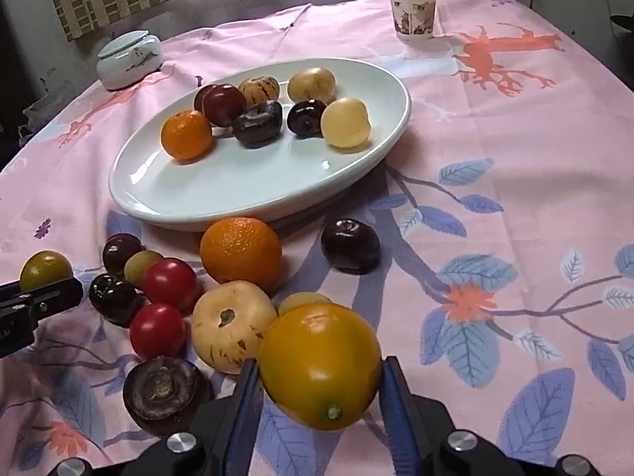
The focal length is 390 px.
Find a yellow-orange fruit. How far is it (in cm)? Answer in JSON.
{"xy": [321, 365], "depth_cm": 10.3}
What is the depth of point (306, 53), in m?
0.483
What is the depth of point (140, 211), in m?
0.234
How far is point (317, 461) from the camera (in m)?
0.149
